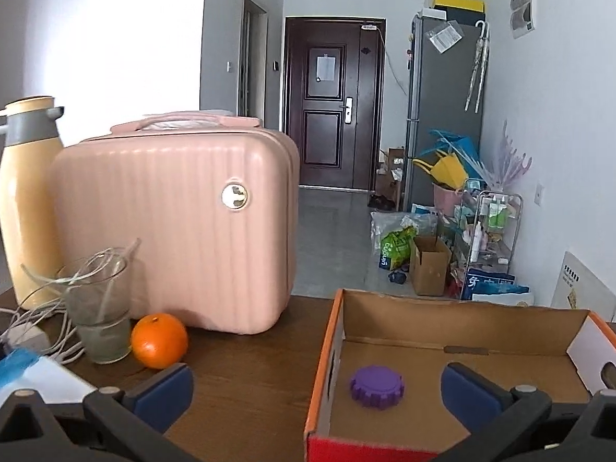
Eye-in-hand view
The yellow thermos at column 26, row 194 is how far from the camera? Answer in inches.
16.5 inches, roughly.
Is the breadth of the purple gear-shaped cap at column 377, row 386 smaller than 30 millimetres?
Nope.
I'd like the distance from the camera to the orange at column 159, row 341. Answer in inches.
About 14.8 inches from the camera.
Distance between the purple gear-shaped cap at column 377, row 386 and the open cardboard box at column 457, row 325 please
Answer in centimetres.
It's about 13.8 centimetres.
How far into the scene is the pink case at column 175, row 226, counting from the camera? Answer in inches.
15.6 inches or so.
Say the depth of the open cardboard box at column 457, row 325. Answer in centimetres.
The camera is 43.6 centimetres from the open cardboard box at column 457, row 325.
